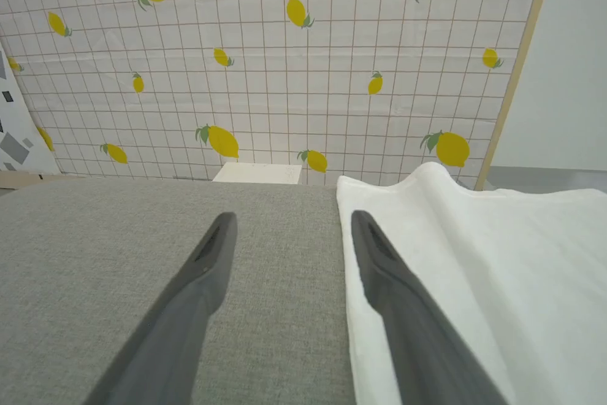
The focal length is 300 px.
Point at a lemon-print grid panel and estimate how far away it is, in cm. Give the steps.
Location: (271, 81)
Opposite edges: (20, 88), (512, 88)
Size in the image = 512 - 20 = 492 px
True size ≈ 127.4 cm
Distance = focal length × true size / size in the image = 300 × 127.4 / 492 = 77.7 cm
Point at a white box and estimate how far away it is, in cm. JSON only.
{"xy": [258, 173], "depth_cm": 81.6}
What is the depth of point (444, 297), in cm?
17.6
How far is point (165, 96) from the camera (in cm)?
78.9
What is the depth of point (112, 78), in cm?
78.2
